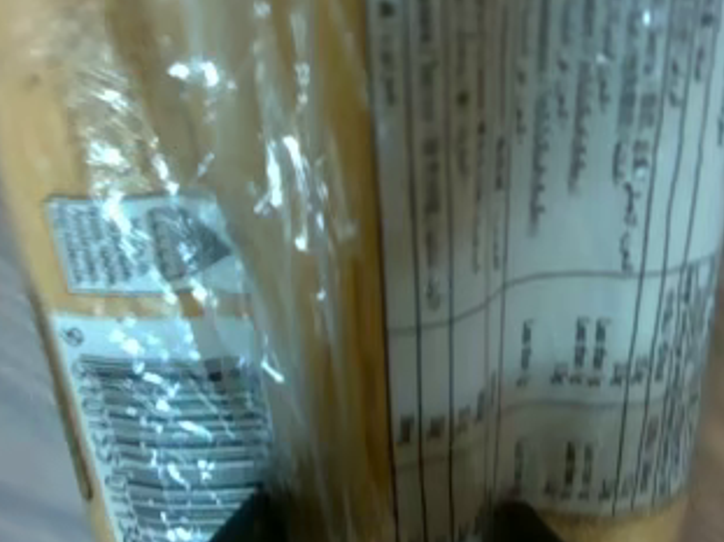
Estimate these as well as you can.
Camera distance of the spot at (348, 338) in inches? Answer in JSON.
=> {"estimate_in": 3.1}
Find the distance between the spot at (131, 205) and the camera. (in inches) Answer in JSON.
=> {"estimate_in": 3.2}
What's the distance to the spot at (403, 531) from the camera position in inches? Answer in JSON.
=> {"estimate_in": 3.3}
